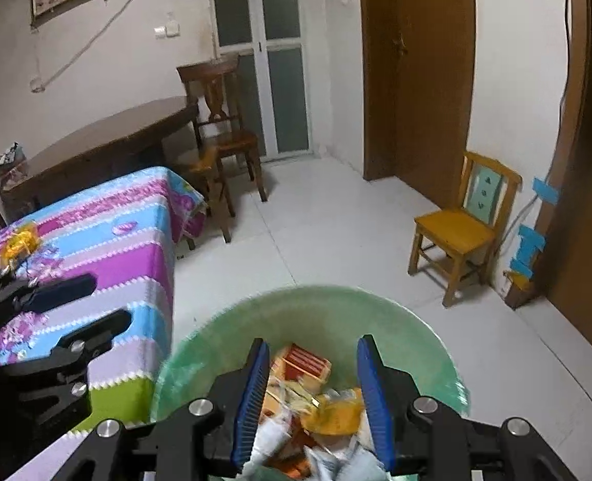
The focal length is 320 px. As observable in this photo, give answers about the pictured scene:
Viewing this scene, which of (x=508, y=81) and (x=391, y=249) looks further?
(x=391, y=249)

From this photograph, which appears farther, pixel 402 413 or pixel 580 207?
pixel 580 207

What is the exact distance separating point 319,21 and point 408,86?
0.906m

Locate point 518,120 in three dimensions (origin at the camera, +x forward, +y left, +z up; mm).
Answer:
(829, -752, 441)

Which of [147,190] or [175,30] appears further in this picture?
[175,30]

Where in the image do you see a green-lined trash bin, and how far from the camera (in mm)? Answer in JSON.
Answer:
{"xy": [420, 328], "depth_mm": 242}

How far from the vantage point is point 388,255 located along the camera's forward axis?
54.97 inches

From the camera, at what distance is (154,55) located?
174.0 cm

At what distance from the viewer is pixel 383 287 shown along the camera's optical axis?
122.9 cm

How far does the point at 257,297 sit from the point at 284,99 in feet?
7.397

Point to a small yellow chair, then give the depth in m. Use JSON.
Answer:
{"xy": [461, 233], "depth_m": 1.043}

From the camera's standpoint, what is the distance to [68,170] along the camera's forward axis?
0.982 meters

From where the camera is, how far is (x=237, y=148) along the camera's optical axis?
69.63 inches

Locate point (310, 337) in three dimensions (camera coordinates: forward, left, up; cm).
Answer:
(33.0, -1.6, -10.5)

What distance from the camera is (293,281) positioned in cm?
131.7

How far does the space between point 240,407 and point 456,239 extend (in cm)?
110.8

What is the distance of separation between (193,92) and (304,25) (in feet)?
3.047

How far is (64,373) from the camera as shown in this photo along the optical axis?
0.109 meters

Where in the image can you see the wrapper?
(21, 241)

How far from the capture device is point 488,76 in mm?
888

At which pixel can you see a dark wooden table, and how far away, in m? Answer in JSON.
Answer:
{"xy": [107, 143], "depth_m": 0.996}
